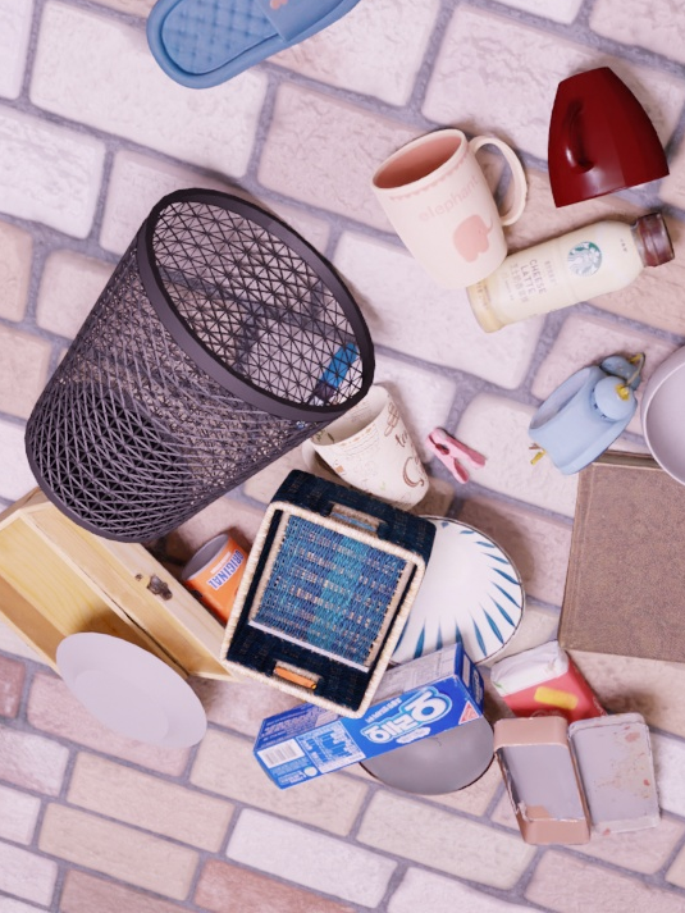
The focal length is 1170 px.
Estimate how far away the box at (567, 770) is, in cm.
118.0
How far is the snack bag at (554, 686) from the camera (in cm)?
117.2
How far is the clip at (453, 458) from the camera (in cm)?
106.0
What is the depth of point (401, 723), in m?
1.081
